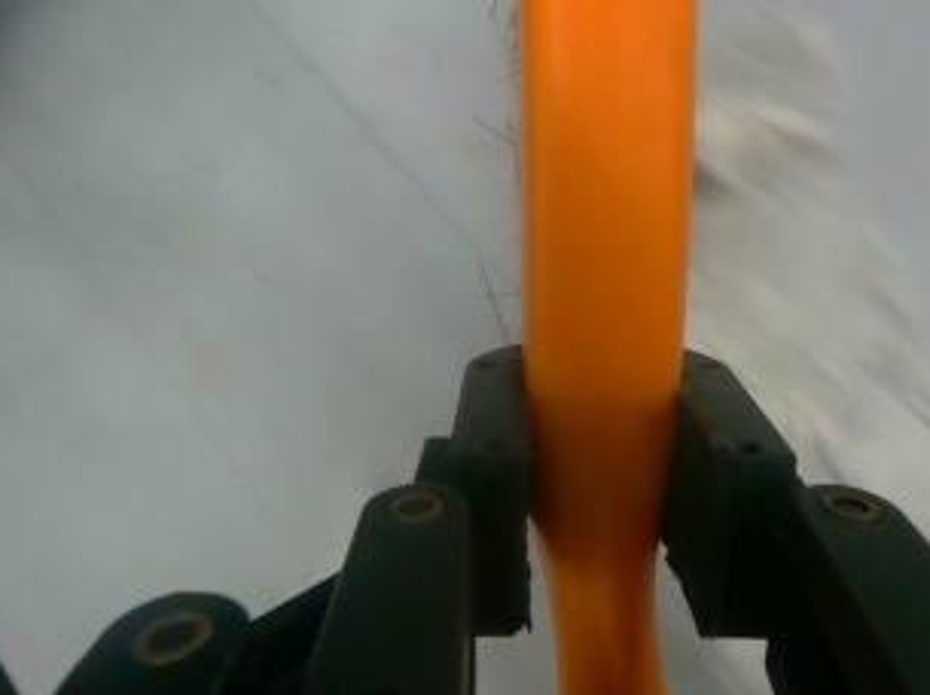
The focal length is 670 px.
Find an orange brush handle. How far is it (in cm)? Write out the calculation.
Pixel: (605, 275)
Endpoints: (522, 365), (681, 365)
Size in pixels = 681 - 522 = 159 px
Actual size: about 2.2 cm
Distance from the camera = focal length * actual size / size in pixels = 670 * 2.2 / 159 = 9.3 cm
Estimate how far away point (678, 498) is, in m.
0.090
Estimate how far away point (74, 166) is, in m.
0.205
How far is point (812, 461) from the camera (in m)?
0.145
